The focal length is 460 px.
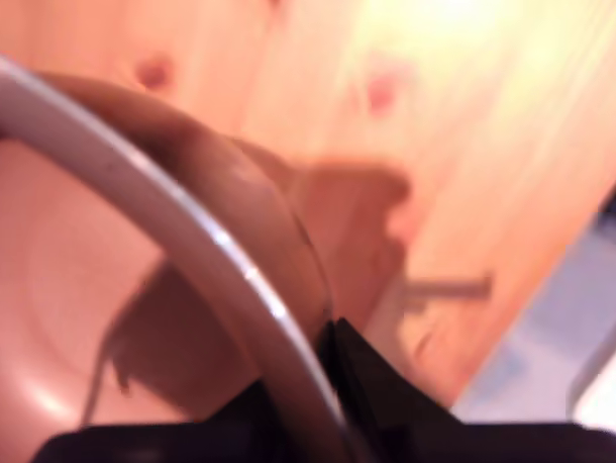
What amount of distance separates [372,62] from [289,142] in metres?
0.07

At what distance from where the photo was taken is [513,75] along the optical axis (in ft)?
0.86

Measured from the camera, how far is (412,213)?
306 millimetres

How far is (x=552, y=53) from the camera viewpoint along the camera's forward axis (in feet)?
0.84

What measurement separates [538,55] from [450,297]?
0.536ft

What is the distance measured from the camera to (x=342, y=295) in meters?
0.34

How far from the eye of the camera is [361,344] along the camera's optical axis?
11.2 centimetres

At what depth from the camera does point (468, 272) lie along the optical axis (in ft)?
1.03

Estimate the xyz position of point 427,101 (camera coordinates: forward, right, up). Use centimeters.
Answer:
(27.8, 7.3, 7.9)

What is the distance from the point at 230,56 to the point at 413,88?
116 mm

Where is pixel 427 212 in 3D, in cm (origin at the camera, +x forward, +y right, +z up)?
(30.4, 8.0, 1.2)

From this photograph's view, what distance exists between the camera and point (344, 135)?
0.29 m

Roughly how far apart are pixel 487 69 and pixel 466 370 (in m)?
0.21

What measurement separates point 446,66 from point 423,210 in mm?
91

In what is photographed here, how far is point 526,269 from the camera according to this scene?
0.30 metres

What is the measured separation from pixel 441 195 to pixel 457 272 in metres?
0.06

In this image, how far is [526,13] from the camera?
25.2cm

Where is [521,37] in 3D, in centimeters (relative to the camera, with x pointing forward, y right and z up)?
(25.6, 12.0, 10.9)
